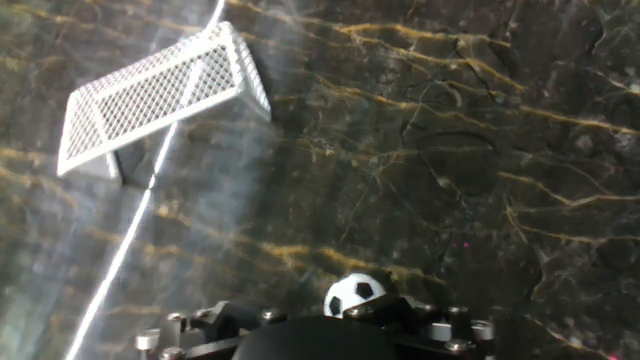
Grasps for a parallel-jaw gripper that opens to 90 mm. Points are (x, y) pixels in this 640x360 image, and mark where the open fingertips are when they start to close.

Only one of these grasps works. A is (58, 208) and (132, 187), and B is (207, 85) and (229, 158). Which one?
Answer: B

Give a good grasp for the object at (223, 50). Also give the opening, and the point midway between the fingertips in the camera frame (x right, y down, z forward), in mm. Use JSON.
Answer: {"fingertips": [[161, 53], [200, 169]], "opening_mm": 87, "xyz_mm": [-95, -44, 303]}

